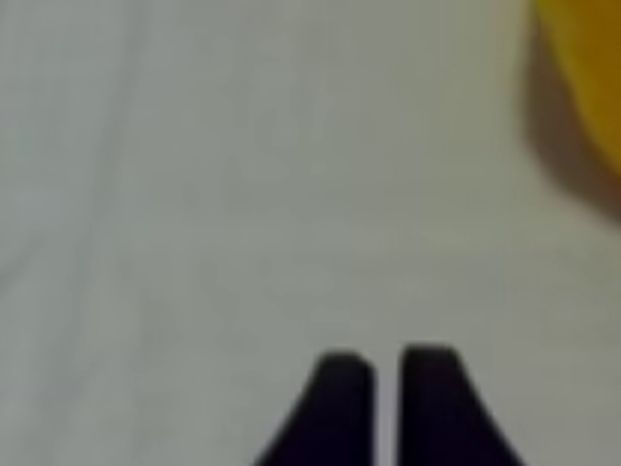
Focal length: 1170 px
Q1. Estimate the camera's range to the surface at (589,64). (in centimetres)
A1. Approx. 27.3cm.

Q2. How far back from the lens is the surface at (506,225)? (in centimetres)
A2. Approx. 31.9cm.

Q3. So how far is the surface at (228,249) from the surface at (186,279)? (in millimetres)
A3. Approx. 15mm.

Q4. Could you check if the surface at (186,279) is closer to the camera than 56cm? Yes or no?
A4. Yes.

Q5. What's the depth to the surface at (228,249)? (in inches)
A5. Approx. 12.9in.

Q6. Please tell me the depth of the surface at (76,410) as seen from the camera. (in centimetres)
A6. Approx. 30.5cm.

